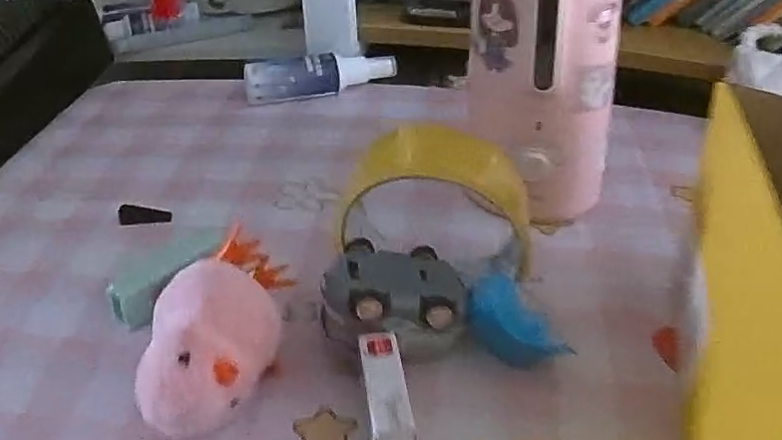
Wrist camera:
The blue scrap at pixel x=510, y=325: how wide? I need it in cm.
About 2.7 centimeters.
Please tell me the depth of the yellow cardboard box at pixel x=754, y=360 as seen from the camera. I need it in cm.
Depth: 20.2 centimeters.
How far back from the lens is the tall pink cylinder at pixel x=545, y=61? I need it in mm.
I'd estimate 348 millimeters.
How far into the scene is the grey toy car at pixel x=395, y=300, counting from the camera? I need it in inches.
Approximately 12.0 inches.
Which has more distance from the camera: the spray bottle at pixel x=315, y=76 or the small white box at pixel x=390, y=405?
The spray bottle lies farther out.
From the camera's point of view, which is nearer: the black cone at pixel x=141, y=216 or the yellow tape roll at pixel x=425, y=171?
The nearer one is the yellow tape roll.
